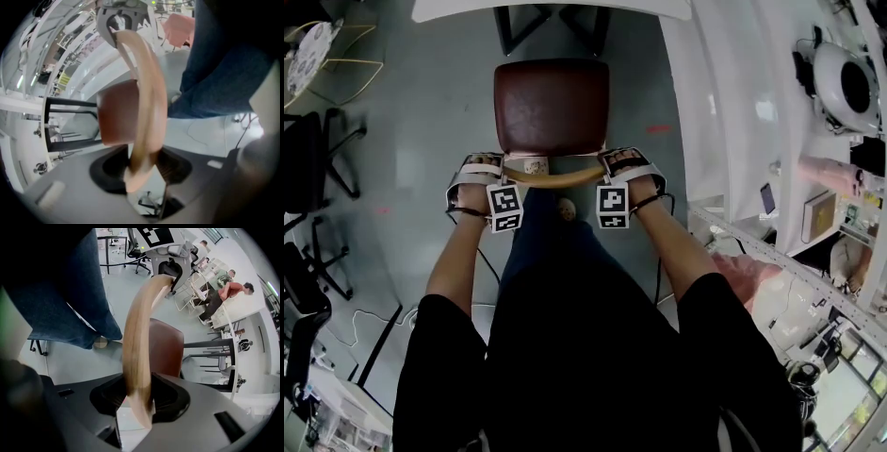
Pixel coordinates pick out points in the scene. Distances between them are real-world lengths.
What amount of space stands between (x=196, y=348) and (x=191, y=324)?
0.524 meters

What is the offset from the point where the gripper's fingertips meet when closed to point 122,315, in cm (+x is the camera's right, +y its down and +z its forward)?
(-23.2, -37.9, 72.6)

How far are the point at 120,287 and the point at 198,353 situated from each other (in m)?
1.947

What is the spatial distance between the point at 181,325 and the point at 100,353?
1.352 m

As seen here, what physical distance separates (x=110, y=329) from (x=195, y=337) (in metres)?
1.549

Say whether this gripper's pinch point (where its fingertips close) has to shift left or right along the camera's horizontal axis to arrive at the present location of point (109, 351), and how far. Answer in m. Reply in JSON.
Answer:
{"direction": "left", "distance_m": 0.344}

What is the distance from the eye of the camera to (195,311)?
1411 mm

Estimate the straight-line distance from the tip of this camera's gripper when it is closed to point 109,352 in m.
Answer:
0.697

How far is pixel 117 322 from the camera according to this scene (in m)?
0.800

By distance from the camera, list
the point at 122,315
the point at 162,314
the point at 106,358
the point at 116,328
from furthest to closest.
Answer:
the point at 162,314, the point at 122,315, the point at 106,358, the point at 116,328

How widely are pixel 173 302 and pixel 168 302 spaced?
160mm

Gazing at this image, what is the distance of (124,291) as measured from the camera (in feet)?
2.963

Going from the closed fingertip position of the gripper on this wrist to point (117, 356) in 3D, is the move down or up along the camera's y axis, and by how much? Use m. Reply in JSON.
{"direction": "down", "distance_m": 0.139}

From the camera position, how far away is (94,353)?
0.655 metres

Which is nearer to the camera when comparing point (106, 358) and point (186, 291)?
point (106, 358)

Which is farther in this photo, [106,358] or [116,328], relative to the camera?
[106,358]

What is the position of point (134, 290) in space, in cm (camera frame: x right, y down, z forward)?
(-8.9, -84.5, 96.0)

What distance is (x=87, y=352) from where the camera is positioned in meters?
0.624

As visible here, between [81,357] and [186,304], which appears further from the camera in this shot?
[186,304]

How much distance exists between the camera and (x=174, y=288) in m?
0.155

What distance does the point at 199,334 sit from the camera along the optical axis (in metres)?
1.246

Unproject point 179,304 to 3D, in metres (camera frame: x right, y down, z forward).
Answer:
(0.881, -0.794, 1.226)

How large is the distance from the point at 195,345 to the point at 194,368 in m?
0.812

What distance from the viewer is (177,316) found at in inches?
43.27

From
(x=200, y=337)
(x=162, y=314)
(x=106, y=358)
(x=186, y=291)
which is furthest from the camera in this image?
(x=186, y=291)

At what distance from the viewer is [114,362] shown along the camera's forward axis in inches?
27.55

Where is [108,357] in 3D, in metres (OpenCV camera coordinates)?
(-0.357, 0.194, 0.694)
